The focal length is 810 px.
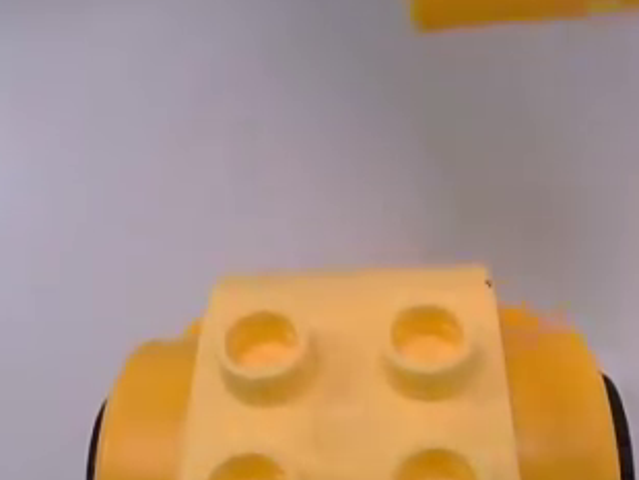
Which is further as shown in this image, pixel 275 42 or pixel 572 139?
pixel 275 42

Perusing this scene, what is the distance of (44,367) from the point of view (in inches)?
5.32

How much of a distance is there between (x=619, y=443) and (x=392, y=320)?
31 millimetres

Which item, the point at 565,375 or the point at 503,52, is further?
the point at 503,52

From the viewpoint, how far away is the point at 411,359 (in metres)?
0.08

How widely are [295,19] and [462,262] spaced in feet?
0.29

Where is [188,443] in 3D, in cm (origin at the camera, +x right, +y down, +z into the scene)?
(-1.2, 1.9, 7.5)

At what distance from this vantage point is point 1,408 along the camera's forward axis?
0.13 m

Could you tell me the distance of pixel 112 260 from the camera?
150 mm

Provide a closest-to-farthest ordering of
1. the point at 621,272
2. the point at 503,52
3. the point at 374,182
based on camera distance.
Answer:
the point at 621,272 → the point at 374,182 → the point at 503,52

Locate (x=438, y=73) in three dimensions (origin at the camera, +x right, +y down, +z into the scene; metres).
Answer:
(0.026, -0.036, 0.178)

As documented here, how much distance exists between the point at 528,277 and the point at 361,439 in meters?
0.07

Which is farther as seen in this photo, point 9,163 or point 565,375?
point 9,163

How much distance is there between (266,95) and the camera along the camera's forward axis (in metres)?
0.18

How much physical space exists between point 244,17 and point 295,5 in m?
0.01

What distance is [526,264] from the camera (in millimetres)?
137

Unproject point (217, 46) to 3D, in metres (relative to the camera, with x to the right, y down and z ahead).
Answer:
(-0.024, -0.045, 0.195)

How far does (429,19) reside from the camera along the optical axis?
84mm

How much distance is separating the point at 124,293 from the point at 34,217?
0.101 feet

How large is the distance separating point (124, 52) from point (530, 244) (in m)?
0.11

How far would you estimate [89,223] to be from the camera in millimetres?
158

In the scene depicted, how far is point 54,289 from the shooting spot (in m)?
0.15

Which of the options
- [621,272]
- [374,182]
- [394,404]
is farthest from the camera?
[374,182]
